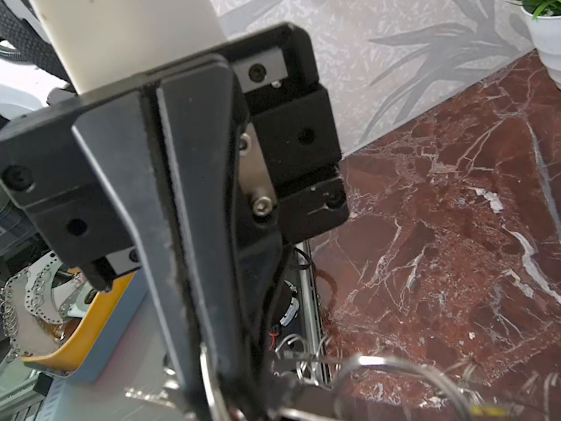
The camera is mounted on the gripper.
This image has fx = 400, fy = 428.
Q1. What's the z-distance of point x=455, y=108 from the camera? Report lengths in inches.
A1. 23.3 in

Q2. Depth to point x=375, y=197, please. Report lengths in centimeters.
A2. 57.1 cm

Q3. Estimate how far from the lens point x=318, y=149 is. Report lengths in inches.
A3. 5.7 in

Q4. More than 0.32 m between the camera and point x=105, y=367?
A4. yes

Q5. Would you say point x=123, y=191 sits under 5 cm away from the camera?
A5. no

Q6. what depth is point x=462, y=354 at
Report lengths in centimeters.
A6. 37.4 cm

